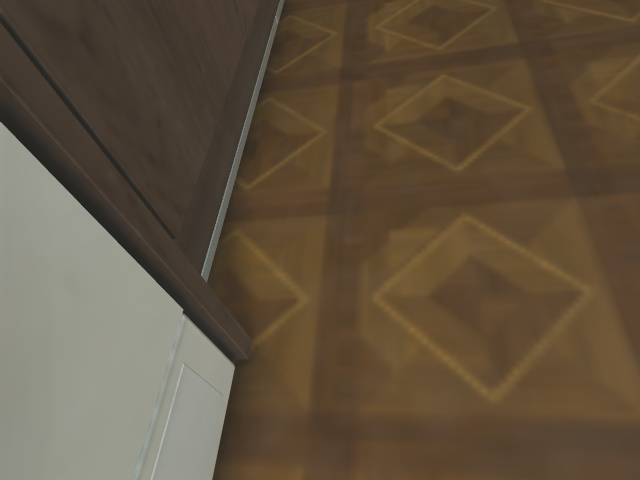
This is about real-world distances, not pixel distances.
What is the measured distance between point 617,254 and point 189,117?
0.372 m

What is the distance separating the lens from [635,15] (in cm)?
56.9

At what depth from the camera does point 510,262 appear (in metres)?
0.390

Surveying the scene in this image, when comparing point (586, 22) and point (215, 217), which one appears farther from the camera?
point (586, 22)

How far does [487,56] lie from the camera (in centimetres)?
58.1

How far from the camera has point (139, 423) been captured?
0.766 feet

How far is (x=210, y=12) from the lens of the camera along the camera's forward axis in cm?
34.7

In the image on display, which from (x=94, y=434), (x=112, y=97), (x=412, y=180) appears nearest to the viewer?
(x=94, y=434)

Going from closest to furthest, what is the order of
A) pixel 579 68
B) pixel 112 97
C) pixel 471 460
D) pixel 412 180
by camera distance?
pixel 112 97 < pixel 471 460 < pixel 412 180 < pixel 579 68

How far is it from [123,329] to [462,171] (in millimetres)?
374

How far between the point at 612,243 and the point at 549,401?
0.161 meters

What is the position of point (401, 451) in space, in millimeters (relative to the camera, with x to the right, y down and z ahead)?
(60, 156, 316)

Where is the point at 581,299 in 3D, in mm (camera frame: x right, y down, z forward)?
(217, 49, 356)

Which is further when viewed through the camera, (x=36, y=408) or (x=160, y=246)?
(x=160, y=246)

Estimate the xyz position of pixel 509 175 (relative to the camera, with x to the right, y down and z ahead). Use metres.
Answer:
(0.199, -0.068, 0.450)

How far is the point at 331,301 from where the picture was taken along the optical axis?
1.323 ft

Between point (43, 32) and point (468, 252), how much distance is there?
0.355 meters

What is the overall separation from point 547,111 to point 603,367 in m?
0.304

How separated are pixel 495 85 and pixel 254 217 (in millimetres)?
346

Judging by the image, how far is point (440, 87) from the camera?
0.562 m

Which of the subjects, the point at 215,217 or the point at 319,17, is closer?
the point at 215,217

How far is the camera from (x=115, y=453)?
21.4 centimetres

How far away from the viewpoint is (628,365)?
1.047 feet
